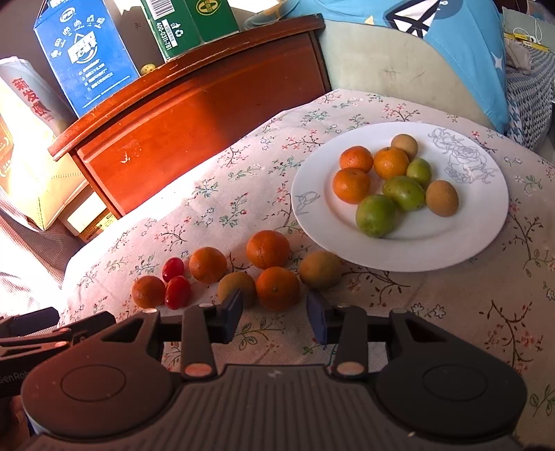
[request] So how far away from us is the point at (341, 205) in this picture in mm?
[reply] Maybe 217 mm.
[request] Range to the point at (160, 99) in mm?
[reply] I'd say 314 mm.
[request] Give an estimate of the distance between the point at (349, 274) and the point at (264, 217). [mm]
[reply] Approximately 108 mm.
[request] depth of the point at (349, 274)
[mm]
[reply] 176 mm, roughly.
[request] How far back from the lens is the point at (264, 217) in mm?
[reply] Roughly 252 mm from the viewpoint.
